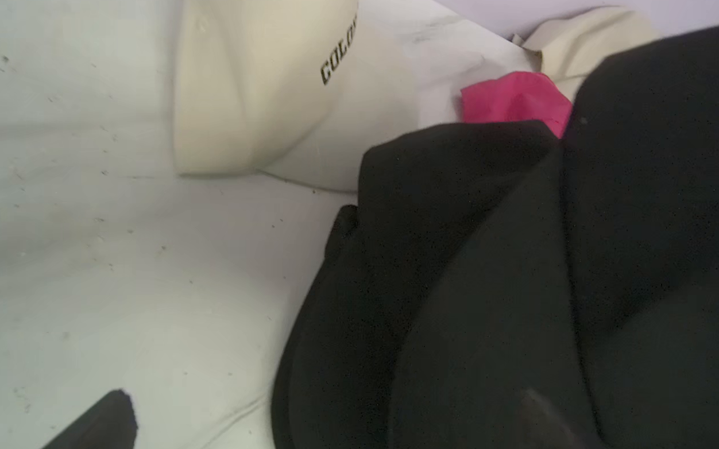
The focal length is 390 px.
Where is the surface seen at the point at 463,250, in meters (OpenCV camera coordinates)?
(0.036, 0.008, 0.141)

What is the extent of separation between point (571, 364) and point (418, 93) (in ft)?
0.949

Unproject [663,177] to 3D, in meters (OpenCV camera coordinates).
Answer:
(0.096, -0.015, 0.129)

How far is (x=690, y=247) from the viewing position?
0.126 metres

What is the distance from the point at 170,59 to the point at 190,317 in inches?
6.36

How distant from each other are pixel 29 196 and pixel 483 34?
487 millimetres

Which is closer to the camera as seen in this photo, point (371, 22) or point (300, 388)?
point (300, 388)

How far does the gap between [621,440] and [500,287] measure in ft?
0.207

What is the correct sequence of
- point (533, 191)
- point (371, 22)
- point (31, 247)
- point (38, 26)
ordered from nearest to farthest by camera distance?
point (533, 191) → point (31, 247) → point (38, 26) → point (371, 22)

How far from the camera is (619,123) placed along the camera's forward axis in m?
0.136

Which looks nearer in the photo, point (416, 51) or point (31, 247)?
point (31, 247)

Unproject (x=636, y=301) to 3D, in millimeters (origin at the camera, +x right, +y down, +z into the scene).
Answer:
(88, 23, 134)

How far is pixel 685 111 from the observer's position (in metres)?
0.128

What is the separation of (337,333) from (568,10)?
1.693 feet

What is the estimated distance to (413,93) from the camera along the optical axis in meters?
0.374

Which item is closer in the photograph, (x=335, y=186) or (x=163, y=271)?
(x=163, y=271)

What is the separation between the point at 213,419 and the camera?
209mm

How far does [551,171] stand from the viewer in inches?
5.79

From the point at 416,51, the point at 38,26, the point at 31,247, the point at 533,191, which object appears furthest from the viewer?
the point at 416,51

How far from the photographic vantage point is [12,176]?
0.185m

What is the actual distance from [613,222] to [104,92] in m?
0.265

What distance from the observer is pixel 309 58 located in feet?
0.796

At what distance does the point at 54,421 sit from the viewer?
0.568 ft
